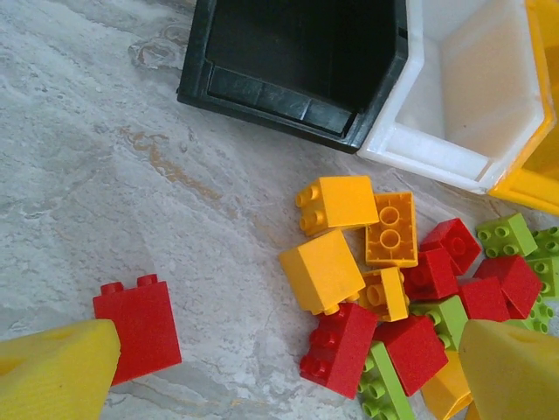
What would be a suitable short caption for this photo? Colourful toy bricks beside plastic bins
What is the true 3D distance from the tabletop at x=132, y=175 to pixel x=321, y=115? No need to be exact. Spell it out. Twelve centimetres
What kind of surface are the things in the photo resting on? They are resting on a grey surface with a marbled, stone-like pattern.
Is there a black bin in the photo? Yes, there is a black bin near the top of the photo.
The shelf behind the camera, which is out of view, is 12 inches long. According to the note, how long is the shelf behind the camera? The shelf is 12 inches long.
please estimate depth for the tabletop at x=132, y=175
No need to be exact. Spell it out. Twenty centimetres
